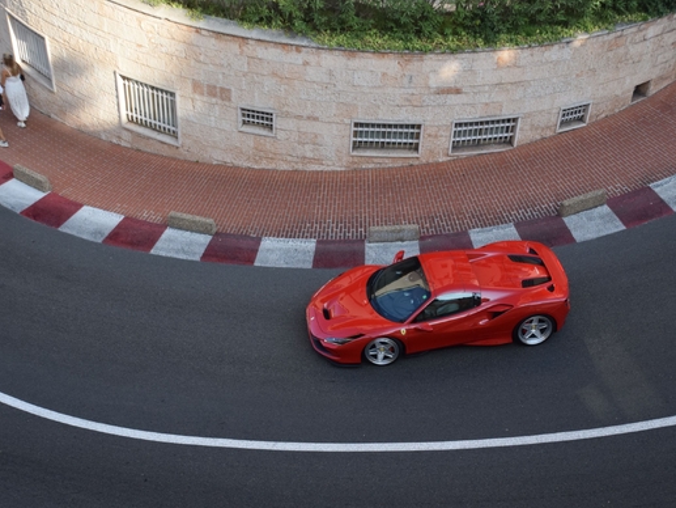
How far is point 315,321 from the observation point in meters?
12.1

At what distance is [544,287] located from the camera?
11852 mm

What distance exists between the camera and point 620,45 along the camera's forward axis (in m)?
15.8

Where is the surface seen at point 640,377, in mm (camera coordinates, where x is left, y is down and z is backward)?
(-4466, 1827, -11502)

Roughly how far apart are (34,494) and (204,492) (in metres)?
2.19

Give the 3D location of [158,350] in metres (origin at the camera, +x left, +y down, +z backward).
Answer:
(2.81, 1.51, -12.46)

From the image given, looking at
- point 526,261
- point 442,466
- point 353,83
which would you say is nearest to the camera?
point 442,466

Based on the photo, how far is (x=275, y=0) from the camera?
587 inches

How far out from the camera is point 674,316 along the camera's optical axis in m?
12.4

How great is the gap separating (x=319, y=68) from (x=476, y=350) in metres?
6.24

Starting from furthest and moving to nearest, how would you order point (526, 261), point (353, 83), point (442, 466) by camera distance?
point (353, 83)
point (526, 261)
point (442, 466)

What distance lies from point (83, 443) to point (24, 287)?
383cm

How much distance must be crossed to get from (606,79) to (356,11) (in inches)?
211

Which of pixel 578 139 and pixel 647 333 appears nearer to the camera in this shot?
pixel 647 333

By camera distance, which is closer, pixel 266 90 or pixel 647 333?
pixel 647 333

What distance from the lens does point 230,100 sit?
617 inches

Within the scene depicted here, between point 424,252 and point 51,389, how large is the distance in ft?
21.9

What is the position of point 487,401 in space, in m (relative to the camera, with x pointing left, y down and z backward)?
(-2.16, 2.14, -11.36)

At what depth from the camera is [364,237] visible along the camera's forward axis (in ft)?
48.6

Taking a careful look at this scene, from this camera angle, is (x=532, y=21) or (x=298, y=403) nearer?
(x=298, y=403)

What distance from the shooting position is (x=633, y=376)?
11544 mm

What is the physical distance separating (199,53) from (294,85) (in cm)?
196

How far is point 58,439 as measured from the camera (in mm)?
11083
